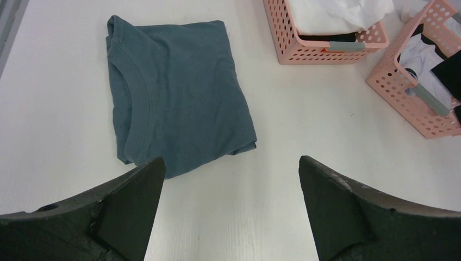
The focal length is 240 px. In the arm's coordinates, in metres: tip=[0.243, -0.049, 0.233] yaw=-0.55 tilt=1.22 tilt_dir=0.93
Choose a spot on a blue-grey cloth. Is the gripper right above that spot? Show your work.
Blue-grey cloth: at (183, 122)
Spot straight below the gripper: (197, 189)
Offset right in the picture: about -0.027 m
Offset up in the picture: about 0.097 m
Picture right, in the arm's axes = (cos(yaw), sin(yaw)) = (cos(-0.55), sin(-0.55)) = (0.853, -0.523)
Picture up, in the arm's axes = (-sin(yaw), cos(yaw)) = (0.523, 0.853)
Move = offset right * picture right + offset up * picture up = -0.027 * (0.853, -0.523) + 0.097 * (0.523, 0.853) = (0.028, 0.097) m
Target = tip + move = (0.243, -0.049) + (0.028, 0.097) = (0.271, 0.048) m
Length of the move = sqrt(0.028^2 + 0.097^2) = 0.101 m
Lined up (within 0.02 m)? 0.101 >= 0.02, so no
